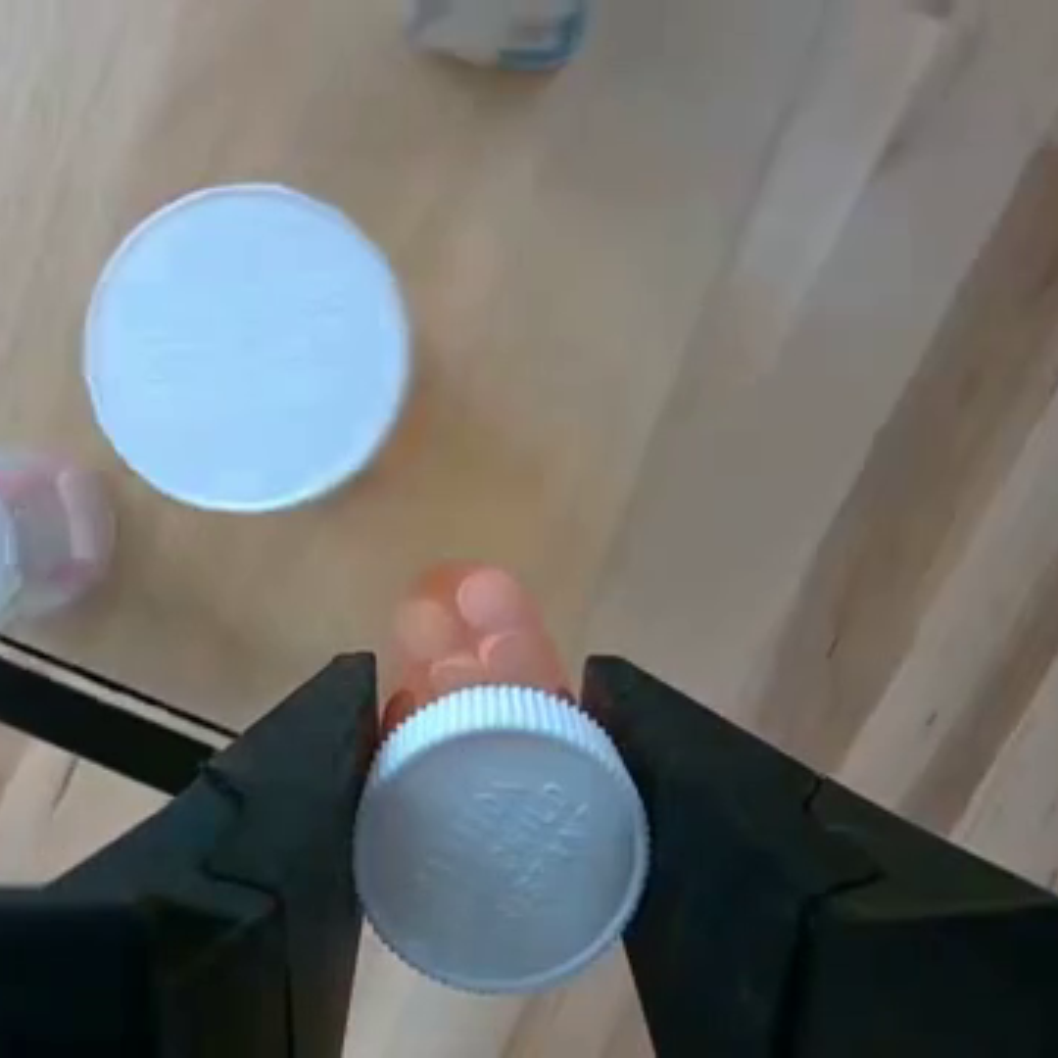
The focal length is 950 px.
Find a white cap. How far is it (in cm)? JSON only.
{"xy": [504, 836], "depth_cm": 8.1}
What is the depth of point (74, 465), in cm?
19.7
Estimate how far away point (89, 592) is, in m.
0.202
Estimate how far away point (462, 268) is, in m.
0.197
